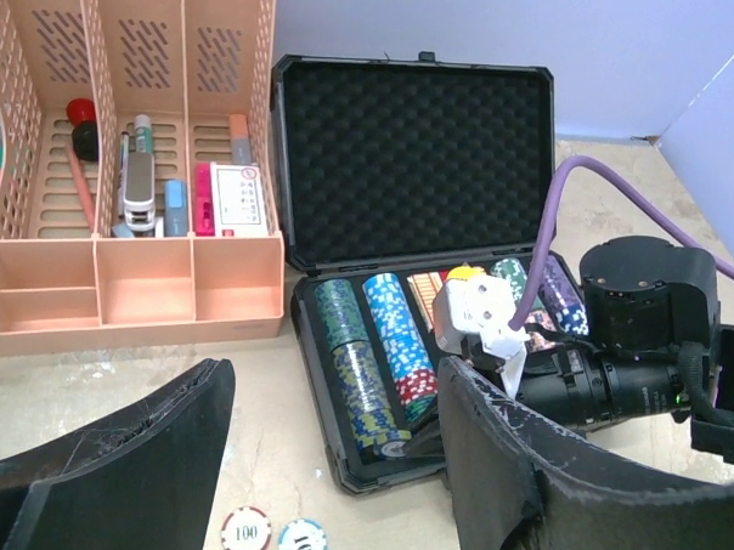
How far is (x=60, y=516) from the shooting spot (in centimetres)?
6.2

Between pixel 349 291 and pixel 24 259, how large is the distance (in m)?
0.286

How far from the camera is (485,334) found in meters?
0.292

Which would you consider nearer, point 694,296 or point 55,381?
point 694,296

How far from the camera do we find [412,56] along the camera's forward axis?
2.321 ft

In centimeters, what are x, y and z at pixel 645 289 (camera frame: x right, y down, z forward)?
(15.3, 0.8, 28.6)

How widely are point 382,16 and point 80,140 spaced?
387 millimetres

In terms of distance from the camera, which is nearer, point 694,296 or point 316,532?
point 694,296

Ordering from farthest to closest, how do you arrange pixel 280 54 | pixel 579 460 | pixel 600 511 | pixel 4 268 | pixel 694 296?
pixel 280 54 > pixel 4 268 > pixel 694 296 > pixel 579 460 > pixel 600 511

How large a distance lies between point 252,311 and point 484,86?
0.361 meters

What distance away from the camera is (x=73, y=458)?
75 mm

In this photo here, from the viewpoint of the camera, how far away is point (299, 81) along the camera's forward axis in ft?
1.684

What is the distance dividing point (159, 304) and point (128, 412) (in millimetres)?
427

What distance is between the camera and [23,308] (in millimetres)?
451

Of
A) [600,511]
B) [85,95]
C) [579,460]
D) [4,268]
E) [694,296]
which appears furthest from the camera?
[85,95]

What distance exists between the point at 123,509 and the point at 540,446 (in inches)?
2.58

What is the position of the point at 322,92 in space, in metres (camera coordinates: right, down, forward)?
(-0.045, -0.183, 0.525)

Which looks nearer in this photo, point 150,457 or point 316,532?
point 150,457

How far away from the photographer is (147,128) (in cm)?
62.2

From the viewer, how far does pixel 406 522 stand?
1.522 feet

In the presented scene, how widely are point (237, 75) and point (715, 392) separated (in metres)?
0.576

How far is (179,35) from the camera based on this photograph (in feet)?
1.875

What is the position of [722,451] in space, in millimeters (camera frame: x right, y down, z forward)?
(203, 101, 297)
